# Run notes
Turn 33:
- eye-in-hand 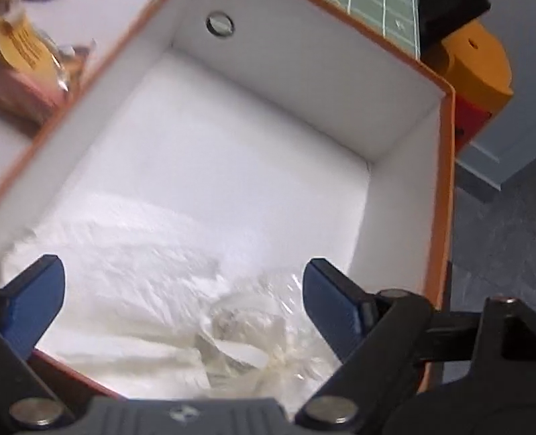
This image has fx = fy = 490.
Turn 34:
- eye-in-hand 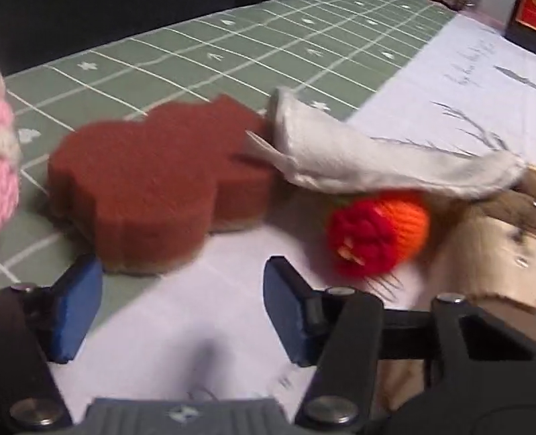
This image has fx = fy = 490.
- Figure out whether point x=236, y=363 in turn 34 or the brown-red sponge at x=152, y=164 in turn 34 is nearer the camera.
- point x=236, y=363 in turn 34
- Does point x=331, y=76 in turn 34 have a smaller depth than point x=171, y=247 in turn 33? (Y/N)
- N
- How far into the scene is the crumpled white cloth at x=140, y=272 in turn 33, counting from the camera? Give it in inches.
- 10.4 inches
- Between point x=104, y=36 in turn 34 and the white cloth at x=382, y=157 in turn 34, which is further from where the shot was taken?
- point x=104, y=36 in turn 34
